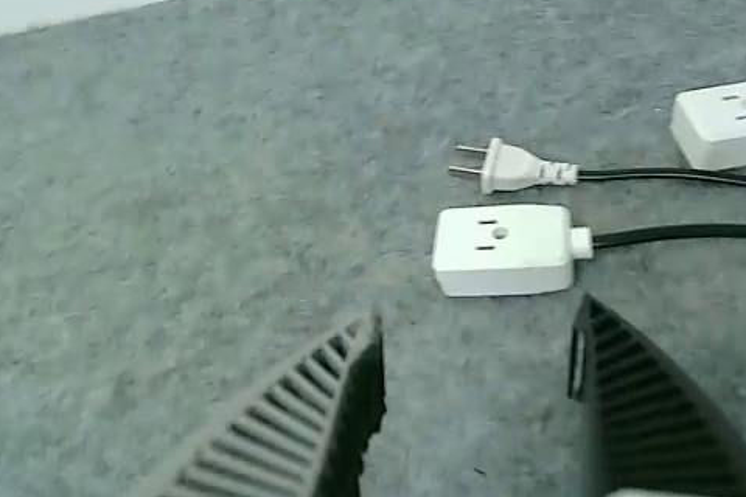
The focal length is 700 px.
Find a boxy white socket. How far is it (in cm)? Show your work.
Location: (501, 250)
Endpoints: (432, 254), (592, 246)
Size in pixels = sqrt((592 - 432)^2 + (254 - 246)^2) = 160 px
Real size: about 5.9 cm
Distance = focal length * real size / size in pixels = 700 * 5.9 / 160 = 25.8 cm
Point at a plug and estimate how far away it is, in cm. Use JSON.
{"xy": [501, 162], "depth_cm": 29.8}
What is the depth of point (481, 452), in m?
0.227
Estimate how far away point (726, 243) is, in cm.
25.9
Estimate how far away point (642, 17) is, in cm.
35.8
